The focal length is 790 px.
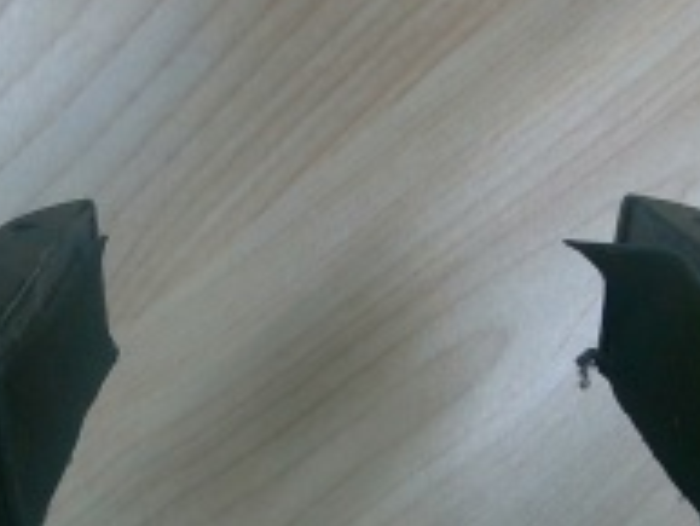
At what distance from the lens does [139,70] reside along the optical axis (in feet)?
0.496

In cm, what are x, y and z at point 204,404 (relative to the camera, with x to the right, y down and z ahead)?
(-2.8, 2.7, 14.9)

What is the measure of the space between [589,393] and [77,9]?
0.409 feet

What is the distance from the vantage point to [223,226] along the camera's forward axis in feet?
0.495

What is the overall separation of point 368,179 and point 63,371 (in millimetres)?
80

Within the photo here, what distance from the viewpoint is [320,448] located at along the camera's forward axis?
15.0 cm

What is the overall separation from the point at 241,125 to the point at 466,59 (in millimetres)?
46

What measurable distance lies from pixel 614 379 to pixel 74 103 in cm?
10.9

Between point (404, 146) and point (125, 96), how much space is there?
0.181 ft

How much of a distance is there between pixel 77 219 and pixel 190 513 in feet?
0.238

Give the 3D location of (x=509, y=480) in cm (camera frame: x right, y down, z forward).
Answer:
(3.1, 4.2, 15.3)

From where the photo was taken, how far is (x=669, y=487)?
0.156 metres

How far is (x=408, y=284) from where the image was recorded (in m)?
0.154

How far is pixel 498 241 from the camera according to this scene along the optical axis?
15.6 centimetres

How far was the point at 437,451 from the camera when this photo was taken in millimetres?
152

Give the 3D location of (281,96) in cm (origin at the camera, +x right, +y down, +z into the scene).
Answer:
(-1.4, -3.3, 15.4)

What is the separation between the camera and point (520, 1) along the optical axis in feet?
0.524

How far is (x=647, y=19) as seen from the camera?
0.162 m
